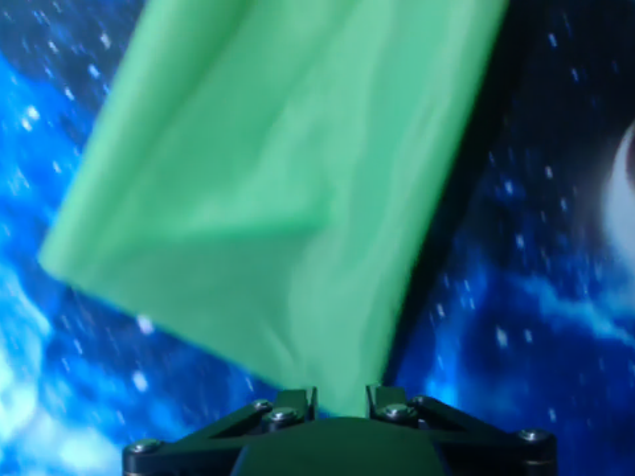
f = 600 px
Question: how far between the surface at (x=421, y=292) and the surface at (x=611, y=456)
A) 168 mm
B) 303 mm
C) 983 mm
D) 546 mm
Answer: A

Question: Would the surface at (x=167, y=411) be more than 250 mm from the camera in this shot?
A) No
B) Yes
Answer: B

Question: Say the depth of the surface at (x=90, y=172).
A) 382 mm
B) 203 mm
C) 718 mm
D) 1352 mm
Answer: A

